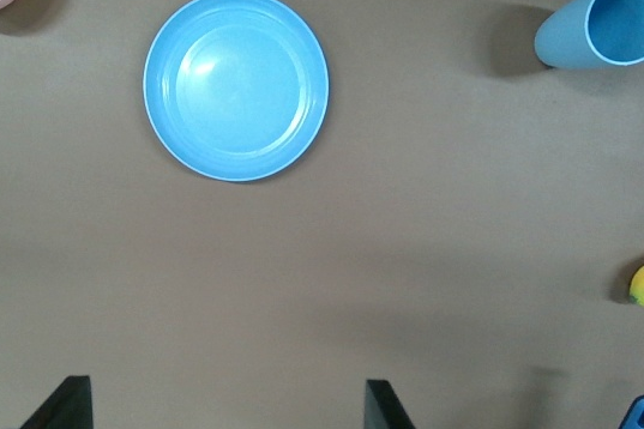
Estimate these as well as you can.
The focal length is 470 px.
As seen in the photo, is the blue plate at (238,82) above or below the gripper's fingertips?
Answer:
above
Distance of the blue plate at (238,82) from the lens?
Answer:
51.3 cm
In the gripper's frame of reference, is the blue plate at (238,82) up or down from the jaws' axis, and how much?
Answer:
up: 17.2 cm
